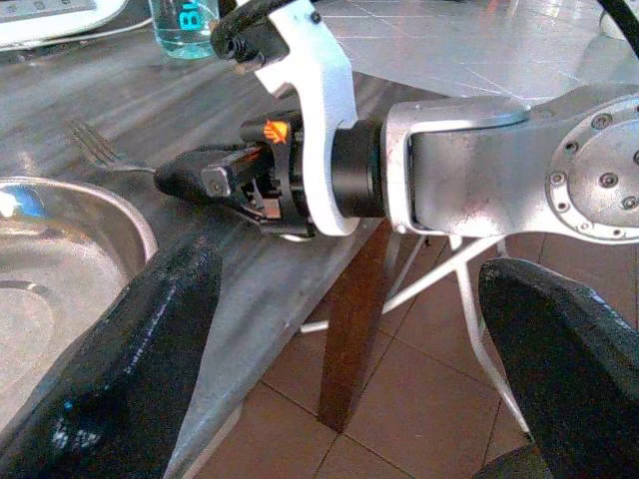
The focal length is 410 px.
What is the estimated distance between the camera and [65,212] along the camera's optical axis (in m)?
0.195

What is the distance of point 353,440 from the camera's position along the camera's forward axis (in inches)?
32.29

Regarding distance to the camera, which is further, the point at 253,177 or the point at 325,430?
the point at 325,430

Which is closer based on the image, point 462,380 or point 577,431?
point 577,431

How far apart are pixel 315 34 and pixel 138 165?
14.9 cm

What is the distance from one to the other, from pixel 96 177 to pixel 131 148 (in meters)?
0.039

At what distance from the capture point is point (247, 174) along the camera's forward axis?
0.179 metres

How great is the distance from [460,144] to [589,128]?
0.043 m

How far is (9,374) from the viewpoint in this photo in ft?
0.478

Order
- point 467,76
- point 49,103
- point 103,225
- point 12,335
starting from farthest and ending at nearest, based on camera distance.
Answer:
point 467,76 → point 49,103 → point 103,225 → point 12,335

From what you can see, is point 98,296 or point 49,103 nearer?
point 98,296

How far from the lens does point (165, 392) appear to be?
0.230ft

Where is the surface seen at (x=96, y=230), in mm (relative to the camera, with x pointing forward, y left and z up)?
(195, 110, 3)

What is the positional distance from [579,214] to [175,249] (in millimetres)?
144

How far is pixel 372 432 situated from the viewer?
83.2 cm

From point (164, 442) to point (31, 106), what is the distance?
346mm

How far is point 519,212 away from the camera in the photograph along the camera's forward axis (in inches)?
6.17

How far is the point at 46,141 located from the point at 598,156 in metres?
0.319

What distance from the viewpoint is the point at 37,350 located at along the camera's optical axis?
0.154 meters

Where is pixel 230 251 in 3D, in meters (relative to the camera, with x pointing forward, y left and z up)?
(0.202, 0.046, -0.008)

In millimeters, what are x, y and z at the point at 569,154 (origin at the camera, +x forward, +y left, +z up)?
(145, -90, 30)

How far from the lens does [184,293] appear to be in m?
0.076

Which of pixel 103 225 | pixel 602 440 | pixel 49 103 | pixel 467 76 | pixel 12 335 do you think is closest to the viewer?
pixel 602 440
